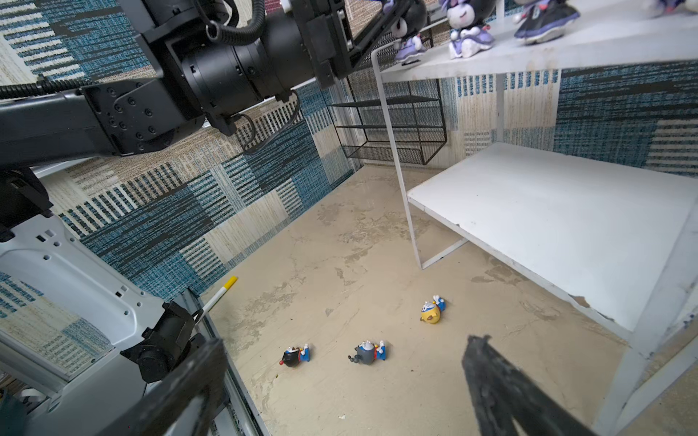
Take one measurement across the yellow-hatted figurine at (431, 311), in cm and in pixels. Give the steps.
True size ≈ 4.7 cm
Edges: (426, 322), (439, 296)
Apparent size = √((439 − 426)² + (322 − 296)²) = 29 px
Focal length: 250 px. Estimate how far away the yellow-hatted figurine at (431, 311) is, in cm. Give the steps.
Distance = focal length × true size / apparent size = 250 × 4.7 / 29 = 40.5 cm
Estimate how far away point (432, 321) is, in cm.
38.3
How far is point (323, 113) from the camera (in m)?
0.899
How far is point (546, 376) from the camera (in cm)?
29.5
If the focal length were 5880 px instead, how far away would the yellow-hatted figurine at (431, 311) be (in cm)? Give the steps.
Distance = focal length × true size / apparent size = 5880 × 4.7 / 29 = 953.0 cm
